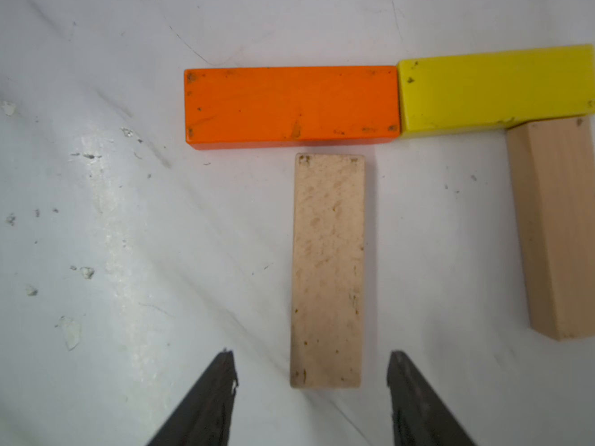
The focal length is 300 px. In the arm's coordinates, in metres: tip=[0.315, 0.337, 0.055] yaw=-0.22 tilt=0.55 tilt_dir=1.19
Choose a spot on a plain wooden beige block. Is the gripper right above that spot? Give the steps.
Plain wooden beige block: pixel (329, 175)
Where the gripper would land: (304, 341)
Gap right in the picture: about 0.010 m
Gap up in the picture: about 0.063 m
Picture right, in the arm's axes = (cos(yaw), sin(yaw)) = (cos(-0.22), sin(-0.22)) = (0.976, -0.218)
Picture up, in the arm's axes = (-sin(yaw), cos(yaw)) = (0.218, 0.976)
Move = gap right * picture right + gap up * picture up = 0.010 * (0.976, -0.218) + 0.063 * (0.218, 0.976) = (0.023, 0.059) m
New position = tip + move = (0.315, 0.337) + (0.023, 0.059) = (0.338, 0.396) m
Length of the move = sqrt(0.023^2 + 0.059^2) = 0.063 m
Lined up (within 0.02 m)? 0.063 >= 0.02, so no
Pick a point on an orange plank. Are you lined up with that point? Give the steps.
Orange plank: pixel (281, 106)
Where the gripper would land: (304, 341)
Gap right in the picture: about -0.011 m
Gap up in the picture: about 0.089 m
Picture right, in the arm's axes = (cos(yaw), sin(yaw)) = (cos(-0.22), sin(-0.22)) = (0.976, -0.218)
Picture up, in the arm's axes = (-sin(yaw), cos(yaw)) = (0.218, 0.976)
Move = gap right * picture right + gap up * picture up = -0.011 * (0.976, -0.218) + 0.089 * (0.218, 0.976) = (0.009, 0.089) m
New position = tip + move = (0.315, 0.337) + (0.009, 0.089) = (0.324, 0.426) m
Length of the move = sqrt(0.009^2 + 0.089^2) = 0.089 m
Lined up (within 0.02 m)? 0.089 >= 0.02, so no
